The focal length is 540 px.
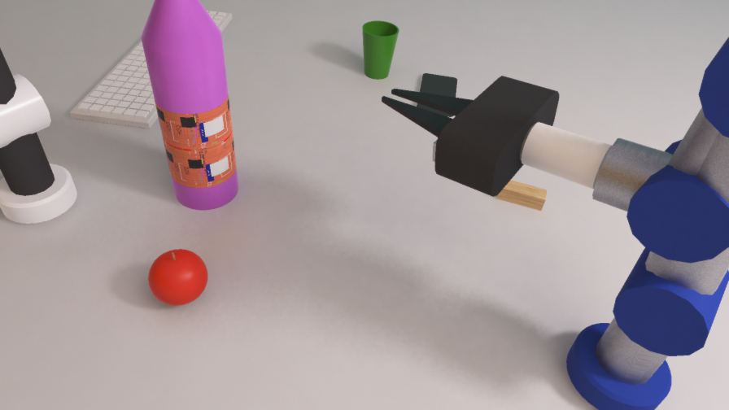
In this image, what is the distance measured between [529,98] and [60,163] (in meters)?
0.66

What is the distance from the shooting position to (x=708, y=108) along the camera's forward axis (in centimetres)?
36.3

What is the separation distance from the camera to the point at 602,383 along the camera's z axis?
54.9 centimetres

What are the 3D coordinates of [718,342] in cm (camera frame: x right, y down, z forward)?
(41.8, 16.2, 64.0)

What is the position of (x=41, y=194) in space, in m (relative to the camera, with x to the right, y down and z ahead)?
(-0.412, -0.014, 0.693)

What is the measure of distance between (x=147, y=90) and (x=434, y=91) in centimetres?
50.6

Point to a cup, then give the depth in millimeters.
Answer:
[378,48], 989 millimeters

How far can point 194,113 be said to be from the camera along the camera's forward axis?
25.17 inches

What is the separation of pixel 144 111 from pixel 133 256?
0.995ft

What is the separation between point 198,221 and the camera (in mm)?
725

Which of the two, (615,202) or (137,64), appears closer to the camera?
(615,202)

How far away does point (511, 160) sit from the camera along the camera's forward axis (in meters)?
0.49

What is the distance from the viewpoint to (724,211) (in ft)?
1.31

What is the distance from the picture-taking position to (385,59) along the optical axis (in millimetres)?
1010

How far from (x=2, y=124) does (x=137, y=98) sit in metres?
0.31

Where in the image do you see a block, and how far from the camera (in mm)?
[523,195], 784 mm

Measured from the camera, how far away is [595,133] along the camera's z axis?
3.137 ft

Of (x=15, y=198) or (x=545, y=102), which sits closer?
(x=545, y=102)

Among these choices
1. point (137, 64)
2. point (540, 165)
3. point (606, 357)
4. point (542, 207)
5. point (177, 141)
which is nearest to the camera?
point (540, 165)
